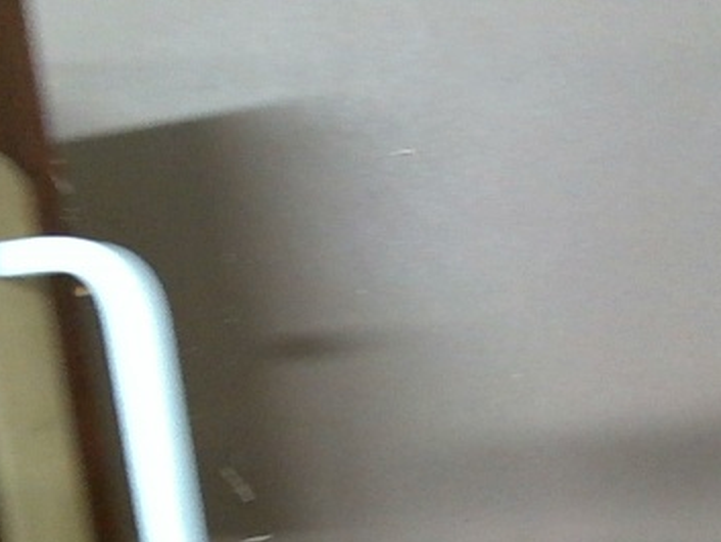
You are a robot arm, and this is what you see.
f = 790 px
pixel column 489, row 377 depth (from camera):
304 millimetres
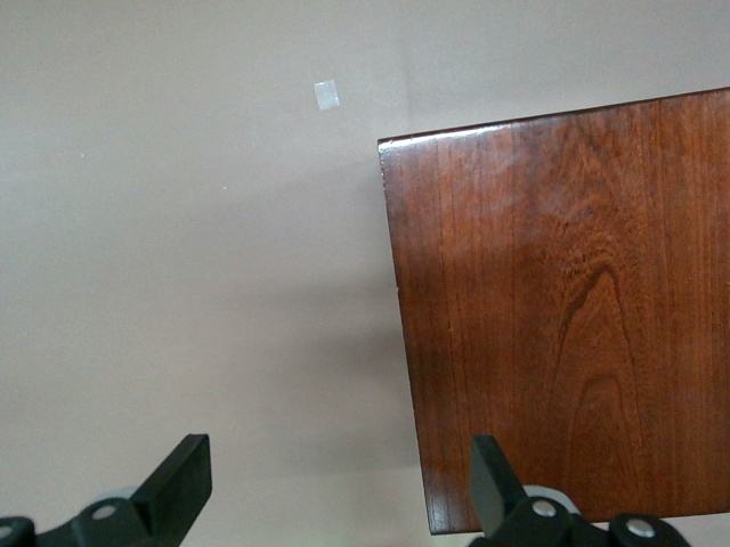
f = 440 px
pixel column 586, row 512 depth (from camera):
374 millimetres
